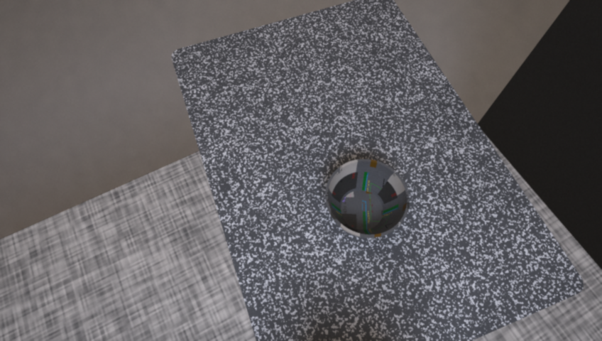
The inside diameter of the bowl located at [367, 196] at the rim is 3 inches.
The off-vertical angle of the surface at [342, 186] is 27 degrees.
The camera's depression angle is 64 degrees.
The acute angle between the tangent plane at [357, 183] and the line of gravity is 29 degrees.
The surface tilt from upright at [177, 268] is 90 degrees.
